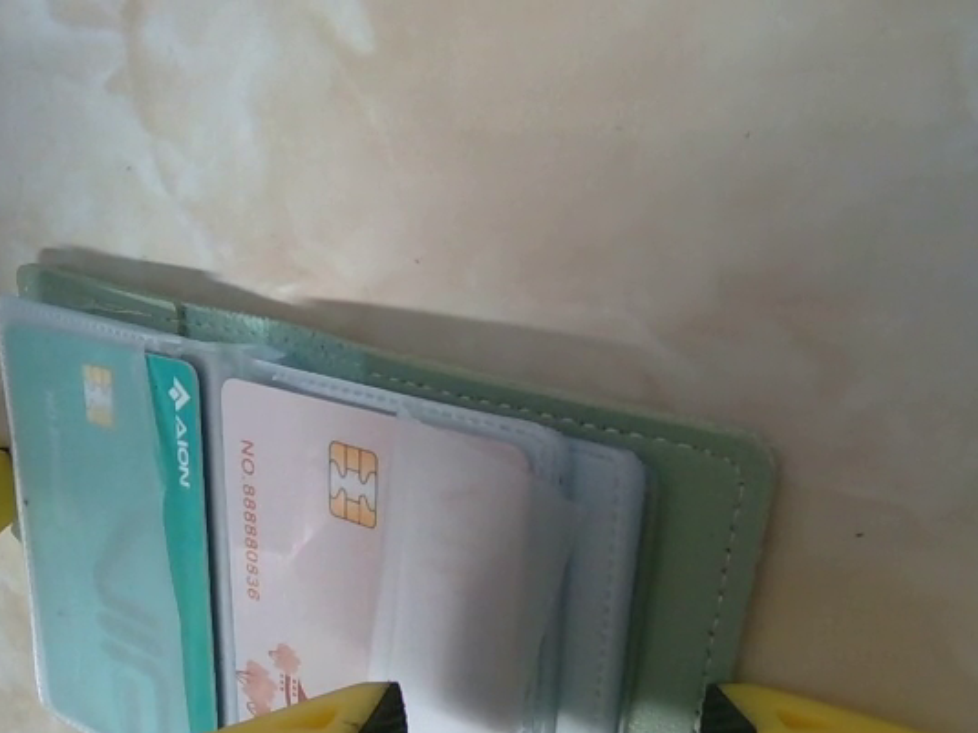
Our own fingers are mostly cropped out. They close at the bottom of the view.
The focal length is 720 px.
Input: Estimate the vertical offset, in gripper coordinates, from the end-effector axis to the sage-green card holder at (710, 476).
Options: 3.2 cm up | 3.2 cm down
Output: 3.2 cm up
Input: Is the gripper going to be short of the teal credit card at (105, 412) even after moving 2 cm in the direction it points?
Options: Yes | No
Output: Yes
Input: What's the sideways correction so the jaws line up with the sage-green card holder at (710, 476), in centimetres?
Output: 1.8 cm to the right
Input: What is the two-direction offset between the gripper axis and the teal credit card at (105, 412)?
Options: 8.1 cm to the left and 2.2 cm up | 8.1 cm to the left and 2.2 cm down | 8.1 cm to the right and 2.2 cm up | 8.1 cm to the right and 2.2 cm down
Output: 8.1 cm to the left and 2.2 cm up
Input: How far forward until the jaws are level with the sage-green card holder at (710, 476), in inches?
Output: 0.3 in
